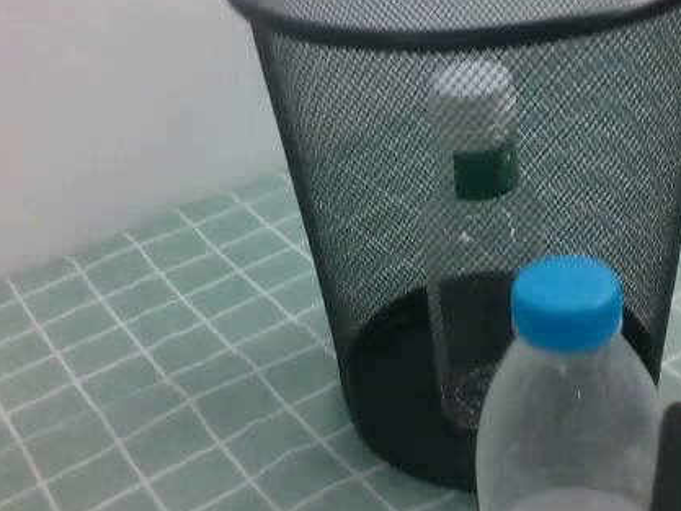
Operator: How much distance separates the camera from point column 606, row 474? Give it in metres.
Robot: Approximately 0.300 meters.
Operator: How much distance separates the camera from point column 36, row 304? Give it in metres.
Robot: Approximately 0.729 meters.
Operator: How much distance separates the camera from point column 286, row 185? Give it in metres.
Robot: Approximately 0.826 meters.
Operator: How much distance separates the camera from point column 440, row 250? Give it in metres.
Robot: Approximately 0.452 meters.
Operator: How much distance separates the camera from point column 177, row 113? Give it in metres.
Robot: Approximately 0.782 meters.
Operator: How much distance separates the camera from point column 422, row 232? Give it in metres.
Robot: Approximately 0.449 meters.
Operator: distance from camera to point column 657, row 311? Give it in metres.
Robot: Approximately 0.502 meters.
